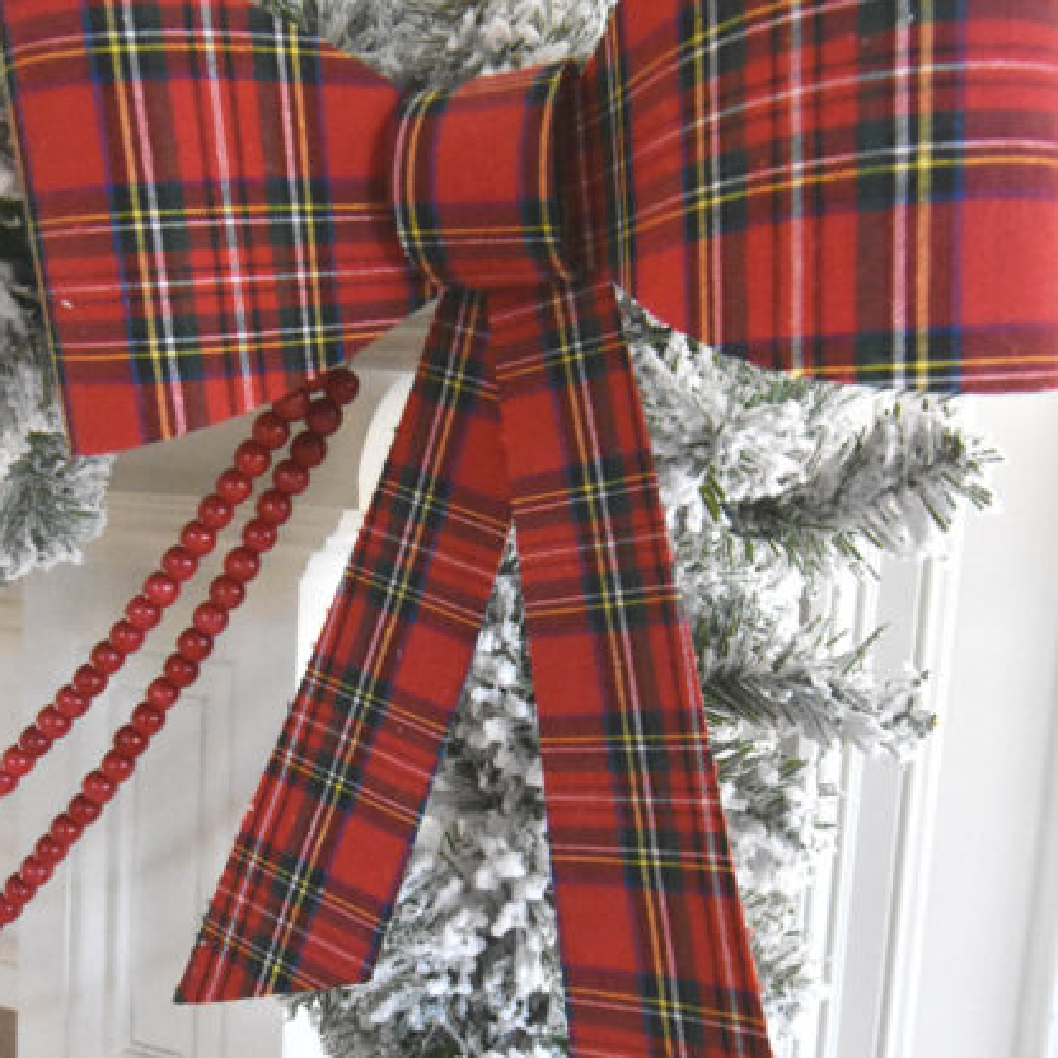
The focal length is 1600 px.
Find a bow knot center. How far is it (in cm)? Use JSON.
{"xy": [489, 181], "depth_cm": 50.2}
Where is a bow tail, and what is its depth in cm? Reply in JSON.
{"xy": [637, 794], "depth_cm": 51.7}
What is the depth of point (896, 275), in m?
0.430
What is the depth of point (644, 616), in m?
0.515
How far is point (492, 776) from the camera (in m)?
0.625
